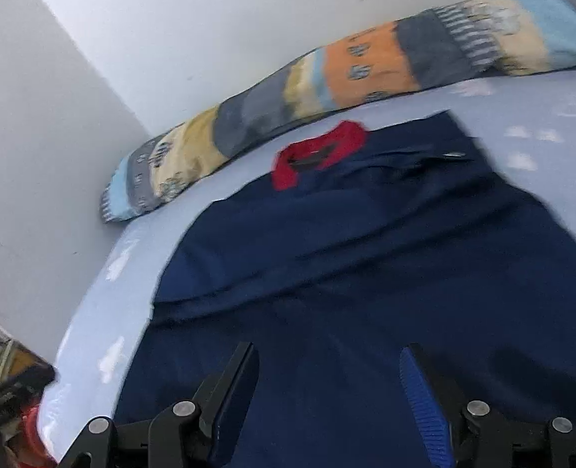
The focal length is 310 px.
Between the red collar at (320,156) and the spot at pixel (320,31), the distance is 77 centimetres.
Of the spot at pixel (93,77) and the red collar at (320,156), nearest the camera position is the red collar at (320,156).
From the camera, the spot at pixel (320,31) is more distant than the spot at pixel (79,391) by 48 centimetres.
